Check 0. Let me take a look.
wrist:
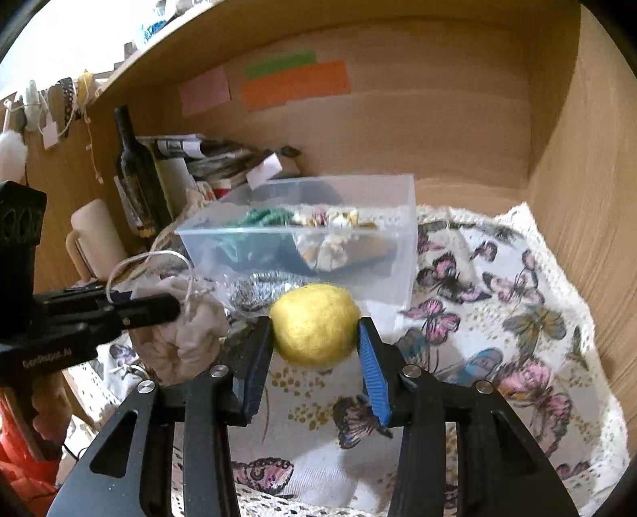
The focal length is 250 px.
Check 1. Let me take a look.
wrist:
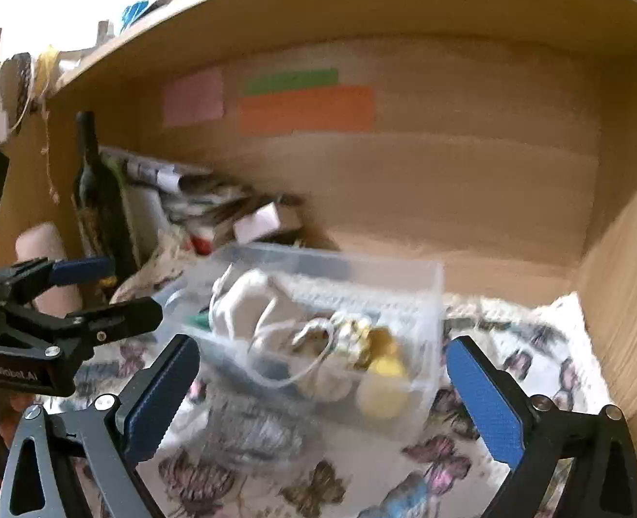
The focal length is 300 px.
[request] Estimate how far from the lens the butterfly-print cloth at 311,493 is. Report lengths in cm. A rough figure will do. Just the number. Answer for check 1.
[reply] 15
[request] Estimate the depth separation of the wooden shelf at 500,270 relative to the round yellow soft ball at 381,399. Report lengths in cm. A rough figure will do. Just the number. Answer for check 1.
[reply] 19
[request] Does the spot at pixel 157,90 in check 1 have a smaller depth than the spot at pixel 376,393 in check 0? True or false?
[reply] False.
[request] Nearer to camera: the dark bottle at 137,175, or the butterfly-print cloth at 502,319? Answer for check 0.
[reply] butterfly-print cloth
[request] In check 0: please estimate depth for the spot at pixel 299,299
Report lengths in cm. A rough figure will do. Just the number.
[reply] 11
